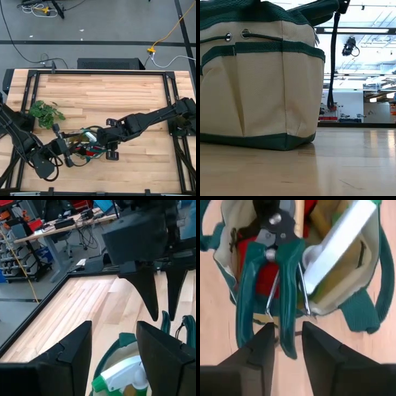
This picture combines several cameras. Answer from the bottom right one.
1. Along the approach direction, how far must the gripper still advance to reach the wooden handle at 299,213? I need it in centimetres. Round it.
6cm.
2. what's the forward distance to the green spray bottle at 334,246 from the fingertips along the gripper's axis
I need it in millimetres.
44mm.
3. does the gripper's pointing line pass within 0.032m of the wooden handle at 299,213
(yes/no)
No.
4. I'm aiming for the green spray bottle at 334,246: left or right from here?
Right.
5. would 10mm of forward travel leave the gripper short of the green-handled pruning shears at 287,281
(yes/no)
Yes.
